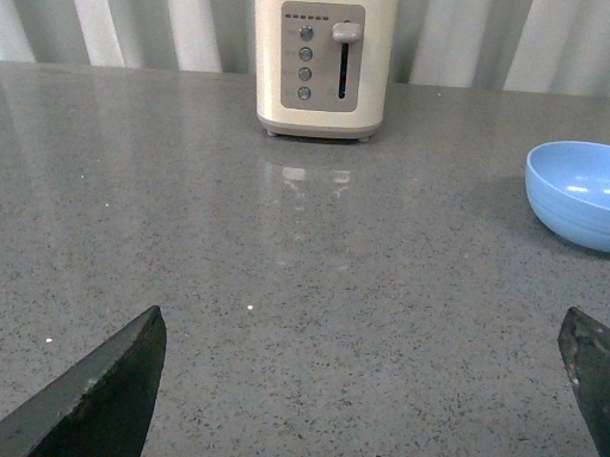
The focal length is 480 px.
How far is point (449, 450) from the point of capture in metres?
0.235

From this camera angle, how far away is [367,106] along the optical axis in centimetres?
52.7

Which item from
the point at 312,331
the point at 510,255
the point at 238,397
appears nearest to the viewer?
the point at 238,397

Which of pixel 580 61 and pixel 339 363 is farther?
pixel 580 61

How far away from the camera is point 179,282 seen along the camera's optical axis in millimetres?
342

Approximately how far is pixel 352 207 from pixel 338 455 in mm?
249

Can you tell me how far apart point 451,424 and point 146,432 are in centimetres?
19.9

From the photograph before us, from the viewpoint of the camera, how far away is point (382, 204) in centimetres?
44.8

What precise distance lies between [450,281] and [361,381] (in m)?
0.120

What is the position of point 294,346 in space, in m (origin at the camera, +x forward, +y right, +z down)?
(0.292, -0.007, 0.072)

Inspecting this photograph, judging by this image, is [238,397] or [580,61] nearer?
[238,397]

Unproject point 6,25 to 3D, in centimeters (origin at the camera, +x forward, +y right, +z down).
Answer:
(79.2, -49.8, -33.9)

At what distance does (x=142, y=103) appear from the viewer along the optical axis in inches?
26.95

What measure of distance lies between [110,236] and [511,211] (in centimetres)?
35.5

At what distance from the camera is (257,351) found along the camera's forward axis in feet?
0.945

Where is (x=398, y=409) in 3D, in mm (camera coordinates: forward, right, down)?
(254, 50, 97)

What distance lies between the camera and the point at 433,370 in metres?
0.278

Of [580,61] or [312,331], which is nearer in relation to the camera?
[312,331]

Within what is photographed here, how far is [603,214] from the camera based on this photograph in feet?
1.106

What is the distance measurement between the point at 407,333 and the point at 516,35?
0.628 meters

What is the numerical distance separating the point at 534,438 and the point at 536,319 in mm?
97

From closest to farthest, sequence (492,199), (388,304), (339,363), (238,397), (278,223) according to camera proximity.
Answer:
(238,397)
(339,363)
(388,304)
(278,223)
(492,199)

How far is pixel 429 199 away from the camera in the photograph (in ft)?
1.499
